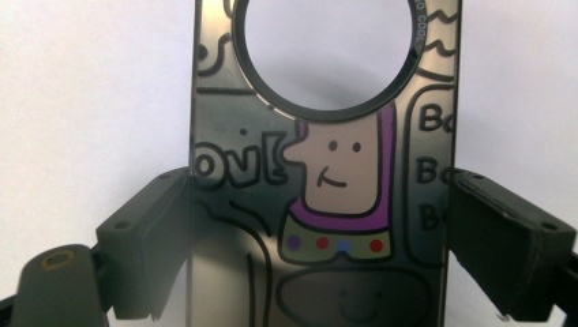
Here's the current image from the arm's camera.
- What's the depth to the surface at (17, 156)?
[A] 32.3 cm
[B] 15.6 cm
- [B]
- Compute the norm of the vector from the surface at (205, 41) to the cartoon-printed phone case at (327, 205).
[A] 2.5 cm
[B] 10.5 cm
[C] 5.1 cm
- [C]
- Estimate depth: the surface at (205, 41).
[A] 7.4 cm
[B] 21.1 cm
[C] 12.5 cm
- [A]
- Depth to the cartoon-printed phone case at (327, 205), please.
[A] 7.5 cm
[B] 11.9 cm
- [A]
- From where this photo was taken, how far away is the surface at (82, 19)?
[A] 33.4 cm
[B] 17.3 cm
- [B]
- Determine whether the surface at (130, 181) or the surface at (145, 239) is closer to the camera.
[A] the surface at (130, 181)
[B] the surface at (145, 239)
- [B]
